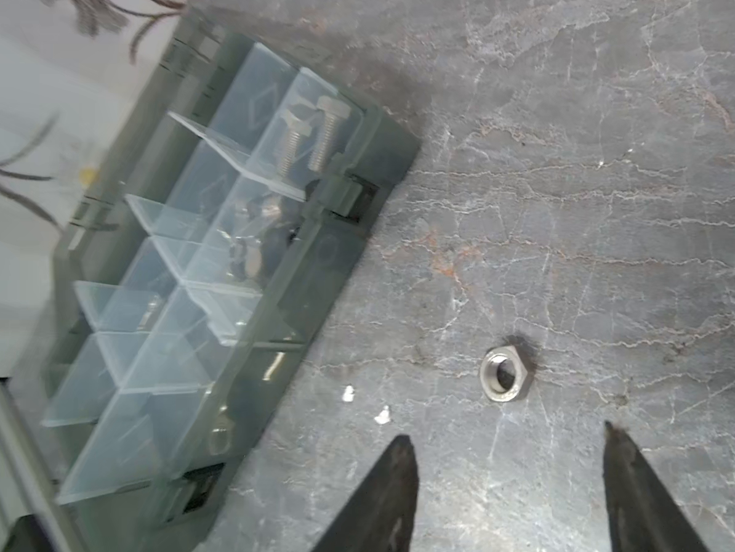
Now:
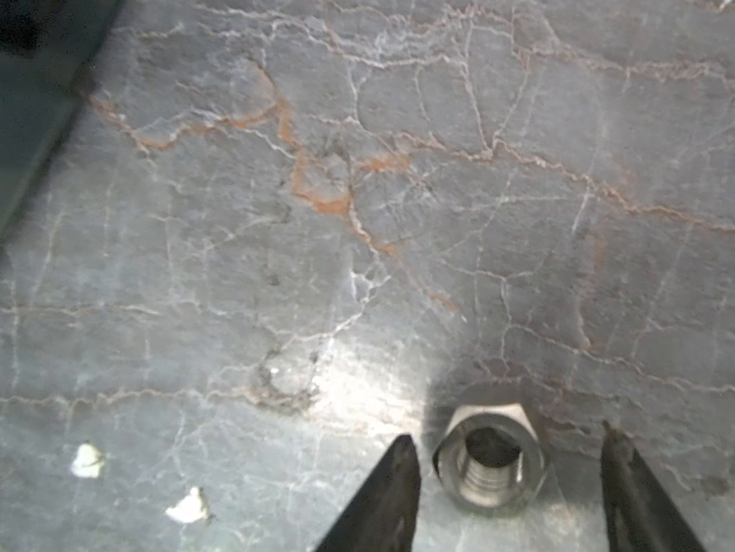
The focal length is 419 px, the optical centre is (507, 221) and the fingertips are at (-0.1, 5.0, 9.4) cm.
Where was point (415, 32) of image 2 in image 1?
[480, 198]
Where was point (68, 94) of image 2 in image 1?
[363, 239]
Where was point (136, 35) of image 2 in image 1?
[386, 215]
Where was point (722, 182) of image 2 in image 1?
[607, 240]
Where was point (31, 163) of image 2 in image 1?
[349, 265]
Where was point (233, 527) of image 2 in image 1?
[400, 426]
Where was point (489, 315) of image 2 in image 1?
[508, 314]
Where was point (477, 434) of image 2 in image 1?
[503, 372]
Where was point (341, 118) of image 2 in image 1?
[452, 235]
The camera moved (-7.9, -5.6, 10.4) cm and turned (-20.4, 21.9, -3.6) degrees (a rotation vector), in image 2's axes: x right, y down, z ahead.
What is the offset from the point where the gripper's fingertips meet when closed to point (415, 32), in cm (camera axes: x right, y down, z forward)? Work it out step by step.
Match in image 1: (480, 198)
Lens distortion: small
With the camera's turn undone = (480, 198) rotated by (20.4, -21.9, 3.6) degrees = (300, 16)
Shift in x = 300 - 415 = -115 px
Pixels from centre = 300 - 507 = -207 px
Depth = (focal length * move right - pixels from centre * move ahead) / shift = (419 * (-7.9) - (-207) * 10.4) / (-115) = (-3310.1 - (-2152.8)) / (-115) = -1157.3 / (-115) = 10.1 cm
Right of the camera ≈ -2.2 cm
Down from the camera ≈ -4.3 cm
Offset = (right, down, depth) - fingertips = (-2.2, -4.3, 10.1) - (-0.1, 5.0, 9.4) = (-2.1, -9.3, 0.7) cm
Is that point where the fingertips would close? no
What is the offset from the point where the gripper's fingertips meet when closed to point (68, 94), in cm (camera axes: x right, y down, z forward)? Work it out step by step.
Match in image 1: (363, 239)
Lens distortion: small
With the camera's turn undone = (363, 239) rotated by (20.4, -21.9, 3.6) degrees = (129, 49)
Shift in x = 129 - 68 = 61 px
Pixels from centre = 129 - 507 = -378 px
Depth = (focal length * move right - pixels from centre * move ahead) / shift = (419 * (-7.9) - (-378) * 10.4) / 61 = (-3310.1 - (-3931.2)) / 61 = 621.1 / 61 = 10.2 cm
Right of the camera ≈ -10.8 cm
Down from the camera ≈ -2.9 cm
Offset = (right, down, depth) - fingertips = (-10.8, -2.9, 10.2) - (-0.1, 5.0, 9.4) = (-10.7, -7.9, 0.8) cm
Is that point where the fingertips would close? no
